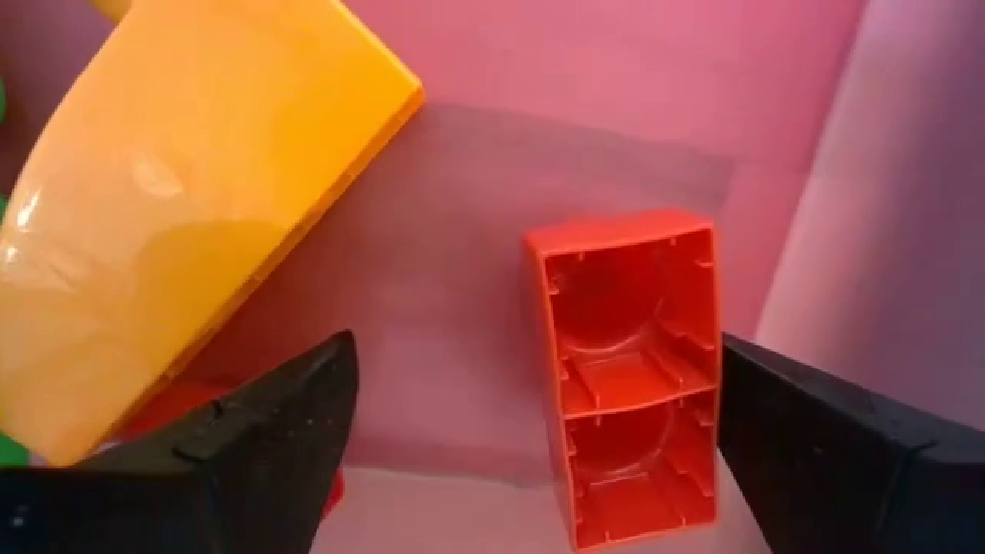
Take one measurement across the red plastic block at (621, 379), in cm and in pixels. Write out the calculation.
Real size ≈ 3.2 cm
Endpoints: (548, 388), (720, 369)
Size in pixels = √((720 - 548)² + (388 - 369)²) = 173 px
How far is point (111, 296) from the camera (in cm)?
8.1
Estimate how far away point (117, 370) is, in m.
0.09
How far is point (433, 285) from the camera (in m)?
0.12
